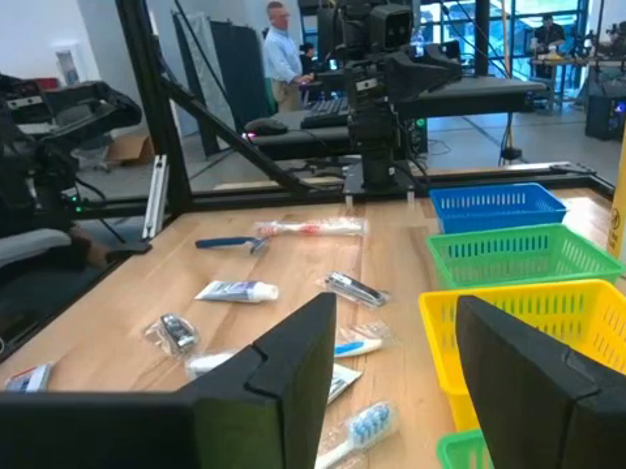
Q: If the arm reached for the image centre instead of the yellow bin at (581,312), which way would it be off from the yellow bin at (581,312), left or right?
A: Left
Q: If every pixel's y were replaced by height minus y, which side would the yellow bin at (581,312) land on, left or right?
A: Right
